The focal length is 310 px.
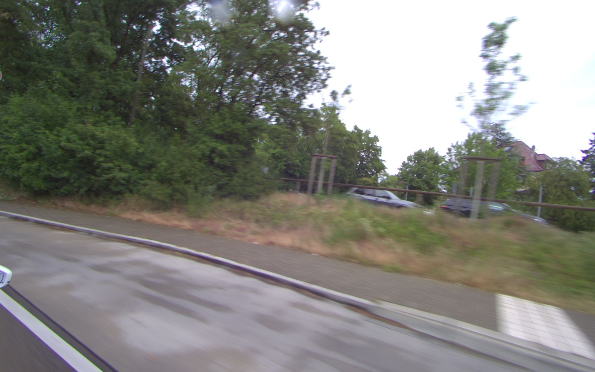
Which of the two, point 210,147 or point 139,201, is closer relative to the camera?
point 139,201

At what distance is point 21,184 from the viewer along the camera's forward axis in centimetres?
983

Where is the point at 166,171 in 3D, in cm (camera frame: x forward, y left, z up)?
(1142, 494, 83)

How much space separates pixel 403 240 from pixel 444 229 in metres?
1.22

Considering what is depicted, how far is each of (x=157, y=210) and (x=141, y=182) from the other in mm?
1228

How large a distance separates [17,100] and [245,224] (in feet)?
29.6

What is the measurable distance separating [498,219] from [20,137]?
601 inches

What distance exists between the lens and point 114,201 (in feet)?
34.5

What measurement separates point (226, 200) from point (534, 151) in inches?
2274

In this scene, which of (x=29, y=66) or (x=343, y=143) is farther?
(x=343, y=143)

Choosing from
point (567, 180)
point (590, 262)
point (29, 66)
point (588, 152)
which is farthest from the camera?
point (588, 152)

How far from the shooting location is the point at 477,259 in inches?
283

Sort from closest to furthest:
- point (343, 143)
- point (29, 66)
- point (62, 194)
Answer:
point (62, 194)
point (29, 66)
point (343, 143)

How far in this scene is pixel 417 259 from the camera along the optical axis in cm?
741

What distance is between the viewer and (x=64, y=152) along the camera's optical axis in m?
10.2

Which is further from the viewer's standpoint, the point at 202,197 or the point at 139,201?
the point at 202,197

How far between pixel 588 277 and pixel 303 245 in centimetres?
636

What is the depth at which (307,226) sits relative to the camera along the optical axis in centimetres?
948

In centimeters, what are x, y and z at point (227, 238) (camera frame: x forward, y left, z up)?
(840, 196, -118)

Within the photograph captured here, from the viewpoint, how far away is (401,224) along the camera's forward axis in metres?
9.55

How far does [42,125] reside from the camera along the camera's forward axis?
10.1m

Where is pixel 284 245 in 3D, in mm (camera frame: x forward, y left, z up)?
(8402, 389, -1344)

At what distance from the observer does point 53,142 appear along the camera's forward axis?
10.1 metres
